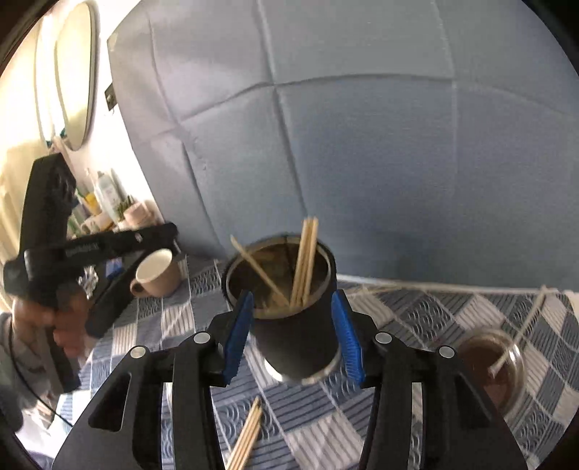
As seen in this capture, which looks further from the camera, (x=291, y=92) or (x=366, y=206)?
(x=366, y=206)

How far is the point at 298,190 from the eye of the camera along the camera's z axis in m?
0.301

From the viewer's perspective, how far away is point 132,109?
1.019 ft

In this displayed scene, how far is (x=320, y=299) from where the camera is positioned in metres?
0.170

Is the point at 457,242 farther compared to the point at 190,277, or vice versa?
the point at 190,277

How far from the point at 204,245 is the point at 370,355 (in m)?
0.474

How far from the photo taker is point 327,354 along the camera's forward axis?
231 millimetres

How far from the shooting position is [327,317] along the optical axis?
0.190 meters

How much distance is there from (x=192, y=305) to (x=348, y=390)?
31.8 cm

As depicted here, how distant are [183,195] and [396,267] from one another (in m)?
0.412

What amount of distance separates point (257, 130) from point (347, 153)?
11.9cm

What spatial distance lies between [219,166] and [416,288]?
1.239 ft

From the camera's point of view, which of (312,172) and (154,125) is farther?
(154,125)

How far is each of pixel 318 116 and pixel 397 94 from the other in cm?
9.4

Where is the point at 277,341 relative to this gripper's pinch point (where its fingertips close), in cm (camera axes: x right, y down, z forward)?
(-1.1, 5.2, 5.4)

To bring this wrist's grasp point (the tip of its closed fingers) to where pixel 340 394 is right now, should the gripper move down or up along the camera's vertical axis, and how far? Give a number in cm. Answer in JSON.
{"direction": "down", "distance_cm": 15.7}

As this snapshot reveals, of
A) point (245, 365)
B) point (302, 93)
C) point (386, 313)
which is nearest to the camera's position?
point (302, 93)

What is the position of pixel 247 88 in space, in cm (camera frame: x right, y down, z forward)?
(-5.2, -19.1, 22.8)

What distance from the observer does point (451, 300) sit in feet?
0.932

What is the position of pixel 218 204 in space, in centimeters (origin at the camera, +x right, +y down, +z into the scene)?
(-12.6, -6.5, 38.1)

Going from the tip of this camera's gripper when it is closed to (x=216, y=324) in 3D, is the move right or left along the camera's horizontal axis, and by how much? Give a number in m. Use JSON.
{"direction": "left", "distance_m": 0.032}

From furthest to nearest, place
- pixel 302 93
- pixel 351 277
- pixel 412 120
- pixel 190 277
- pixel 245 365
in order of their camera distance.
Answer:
pixel 190 277
pixel 351 277
pixel 245 365
pixel 302 93
pixel 412 120

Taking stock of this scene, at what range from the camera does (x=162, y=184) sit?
41.5 centimetres

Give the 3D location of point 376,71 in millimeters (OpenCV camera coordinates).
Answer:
(90, -175, 167)

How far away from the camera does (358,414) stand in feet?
0.650

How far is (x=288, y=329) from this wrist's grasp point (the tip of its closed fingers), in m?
0.056

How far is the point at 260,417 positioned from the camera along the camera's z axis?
21.5cm
